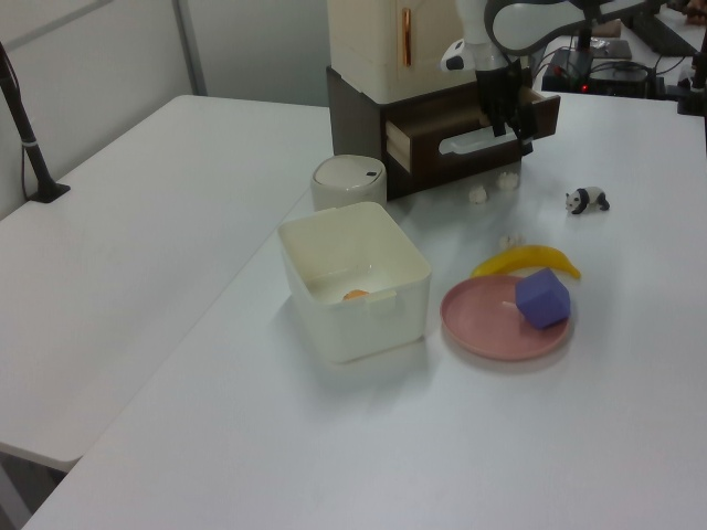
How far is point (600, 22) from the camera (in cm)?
89.8
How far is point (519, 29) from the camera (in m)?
0.926
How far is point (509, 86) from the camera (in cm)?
110.9
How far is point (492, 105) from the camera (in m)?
1.172
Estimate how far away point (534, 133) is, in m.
1.129
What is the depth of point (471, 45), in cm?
107.7
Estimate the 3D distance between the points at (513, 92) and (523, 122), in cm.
5.3
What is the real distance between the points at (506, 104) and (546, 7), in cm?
24.5
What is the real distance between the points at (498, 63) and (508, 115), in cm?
10.4
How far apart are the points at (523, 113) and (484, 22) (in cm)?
16.1
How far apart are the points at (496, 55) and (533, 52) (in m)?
0.115
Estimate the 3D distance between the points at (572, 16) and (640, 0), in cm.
8.3
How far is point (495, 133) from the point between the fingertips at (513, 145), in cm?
4.6
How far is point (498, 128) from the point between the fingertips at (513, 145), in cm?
4.7
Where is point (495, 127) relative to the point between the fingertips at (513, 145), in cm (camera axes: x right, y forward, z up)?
-2.8, 2.0, 3.6
